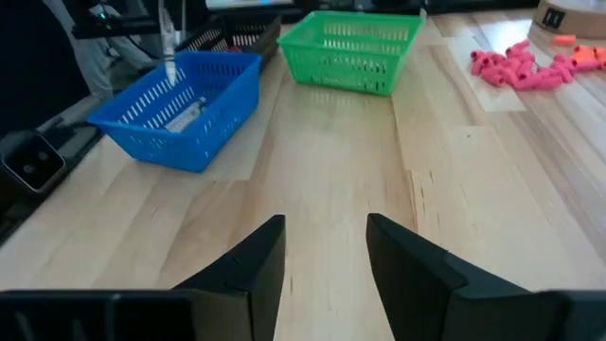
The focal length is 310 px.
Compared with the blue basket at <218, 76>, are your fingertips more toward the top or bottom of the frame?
Bottom.
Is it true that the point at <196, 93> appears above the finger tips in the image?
Yes.
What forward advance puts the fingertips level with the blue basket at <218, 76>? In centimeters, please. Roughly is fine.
About 29cm.
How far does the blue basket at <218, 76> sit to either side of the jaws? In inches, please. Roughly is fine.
4in to the left.
